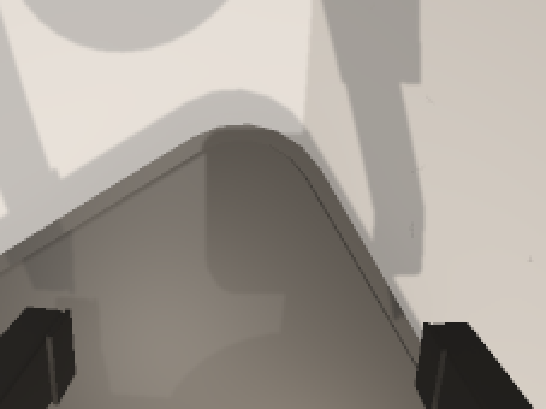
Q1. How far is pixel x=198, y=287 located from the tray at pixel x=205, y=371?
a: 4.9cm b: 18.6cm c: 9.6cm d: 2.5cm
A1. d: 2.5cm

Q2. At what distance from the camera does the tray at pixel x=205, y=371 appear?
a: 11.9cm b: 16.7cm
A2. b: 16.7cm

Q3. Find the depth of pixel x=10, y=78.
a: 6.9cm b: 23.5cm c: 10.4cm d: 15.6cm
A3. d: 15.6cm

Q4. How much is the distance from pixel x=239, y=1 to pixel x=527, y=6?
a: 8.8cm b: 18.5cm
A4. a: 8.8cm

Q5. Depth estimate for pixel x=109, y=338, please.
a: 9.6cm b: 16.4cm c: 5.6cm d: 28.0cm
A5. b: 16.4cm

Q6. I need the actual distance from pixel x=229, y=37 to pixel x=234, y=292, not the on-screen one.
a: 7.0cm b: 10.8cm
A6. a: 7.0cm

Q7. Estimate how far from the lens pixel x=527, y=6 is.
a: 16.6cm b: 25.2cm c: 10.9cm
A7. a: 16.6cm

